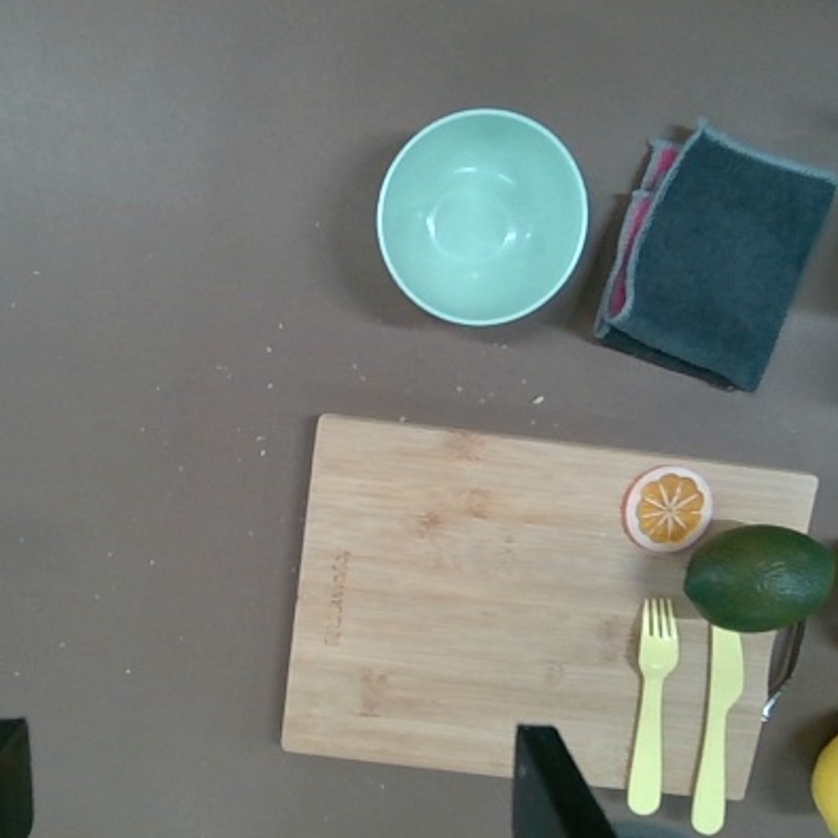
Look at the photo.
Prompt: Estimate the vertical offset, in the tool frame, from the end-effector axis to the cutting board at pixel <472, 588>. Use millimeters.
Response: down 80 millimeters

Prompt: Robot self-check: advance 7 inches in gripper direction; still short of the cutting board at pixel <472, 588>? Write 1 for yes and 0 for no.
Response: 1

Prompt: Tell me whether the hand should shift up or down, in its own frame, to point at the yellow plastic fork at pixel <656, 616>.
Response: down

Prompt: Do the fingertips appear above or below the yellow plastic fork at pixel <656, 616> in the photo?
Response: below

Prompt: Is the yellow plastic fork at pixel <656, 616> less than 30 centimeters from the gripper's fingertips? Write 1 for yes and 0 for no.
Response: 0

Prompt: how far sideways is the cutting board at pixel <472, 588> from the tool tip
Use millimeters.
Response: right 106 millimeters

